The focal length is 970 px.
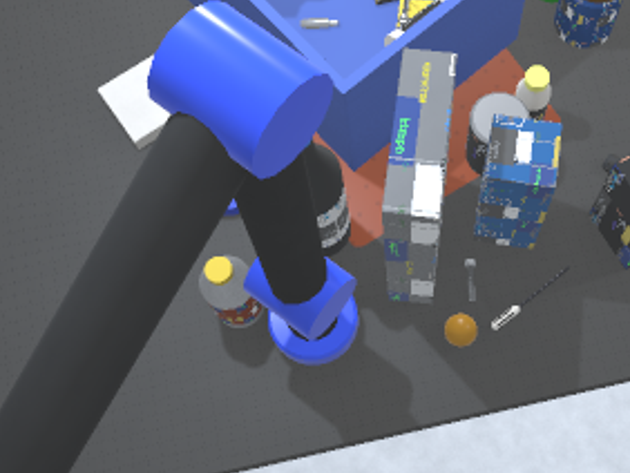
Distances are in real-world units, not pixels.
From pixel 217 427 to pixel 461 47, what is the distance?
1.810 ft

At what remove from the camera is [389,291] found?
1.170m

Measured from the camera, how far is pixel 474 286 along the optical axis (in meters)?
1.203

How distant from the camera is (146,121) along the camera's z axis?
1.293 meters

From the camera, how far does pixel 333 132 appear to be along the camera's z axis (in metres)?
1.212

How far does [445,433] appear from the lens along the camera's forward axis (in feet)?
6.630

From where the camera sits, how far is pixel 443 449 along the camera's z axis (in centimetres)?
201.1

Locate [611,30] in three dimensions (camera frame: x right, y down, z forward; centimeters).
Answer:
(40.3, -28.2, 127.8)

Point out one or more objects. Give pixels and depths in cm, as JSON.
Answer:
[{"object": "box", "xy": [416, 172], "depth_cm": 92.1}, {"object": "bottle", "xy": [228, 291], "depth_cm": 110.3}]

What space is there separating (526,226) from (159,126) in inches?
19.53

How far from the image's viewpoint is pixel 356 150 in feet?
3.988

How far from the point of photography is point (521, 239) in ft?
3.892

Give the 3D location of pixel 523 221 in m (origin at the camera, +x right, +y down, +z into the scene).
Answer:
(0.247, -0.017, 1.127)
